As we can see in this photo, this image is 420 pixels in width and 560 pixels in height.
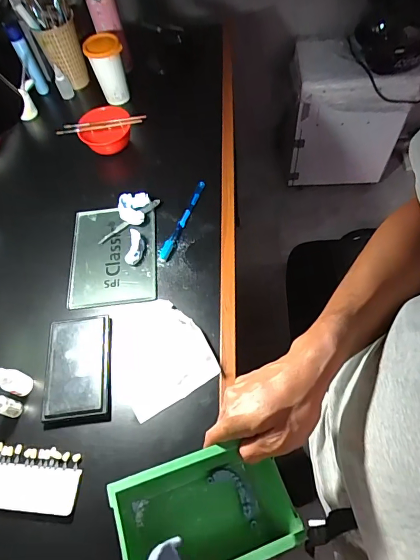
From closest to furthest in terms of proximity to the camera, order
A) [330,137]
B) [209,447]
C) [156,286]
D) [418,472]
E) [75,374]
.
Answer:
[418,472] < [209,447] < [75,374] < [156,286] < [330,137]

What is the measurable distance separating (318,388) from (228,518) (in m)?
0.182

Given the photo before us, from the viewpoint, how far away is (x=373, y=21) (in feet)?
3.590

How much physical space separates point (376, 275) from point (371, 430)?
0.485 ft

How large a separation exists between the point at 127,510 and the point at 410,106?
1441 millimetres

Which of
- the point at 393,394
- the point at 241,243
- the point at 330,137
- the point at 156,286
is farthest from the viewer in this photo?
the point at 241,243

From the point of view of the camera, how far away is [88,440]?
0.540 meters

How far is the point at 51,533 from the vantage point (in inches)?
19.59

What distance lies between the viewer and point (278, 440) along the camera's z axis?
13.42 inches

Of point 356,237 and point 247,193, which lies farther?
point 247,193

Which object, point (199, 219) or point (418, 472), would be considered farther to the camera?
point (199, 219)

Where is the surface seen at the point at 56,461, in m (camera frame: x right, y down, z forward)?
(-0.213, 0.251, 0.532)

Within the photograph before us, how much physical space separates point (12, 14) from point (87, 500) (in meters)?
0.944

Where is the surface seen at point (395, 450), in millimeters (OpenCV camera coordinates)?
(146, 133, 301)

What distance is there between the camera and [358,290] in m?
0.387

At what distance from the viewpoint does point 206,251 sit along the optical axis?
676 millimetres

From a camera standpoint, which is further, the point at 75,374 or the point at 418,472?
the point at 75,374

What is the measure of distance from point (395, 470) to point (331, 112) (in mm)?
1271

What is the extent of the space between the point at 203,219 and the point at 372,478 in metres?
0.509

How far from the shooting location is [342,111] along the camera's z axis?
130.5 cm

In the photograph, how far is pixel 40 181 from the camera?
80.8 centimetres

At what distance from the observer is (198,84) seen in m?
1.056

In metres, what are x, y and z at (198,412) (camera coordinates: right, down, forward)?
(-0.017, 0.191, 0.552)
